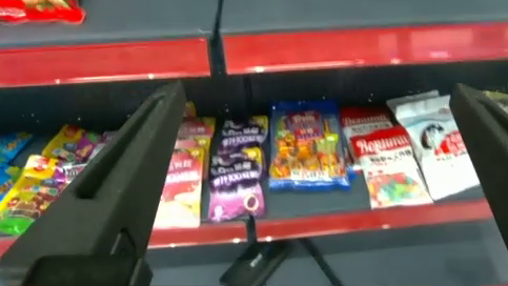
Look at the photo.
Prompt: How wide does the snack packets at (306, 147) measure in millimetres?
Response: About 153 millimeters.

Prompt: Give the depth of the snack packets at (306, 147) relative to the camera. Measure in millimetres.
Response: About 716 millimeters.

